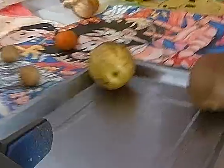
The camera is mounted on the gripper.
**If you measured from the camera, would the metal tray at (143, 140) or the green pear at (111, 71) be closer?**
the metal tray

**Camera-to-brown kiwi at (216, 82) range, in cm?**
roughly 26.2 cm

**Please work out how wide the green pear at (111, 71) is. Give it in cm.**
roughly 5.2 cm

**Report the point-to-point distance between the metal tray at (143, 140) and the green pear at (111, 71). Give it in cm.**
roughly 8.8 cm

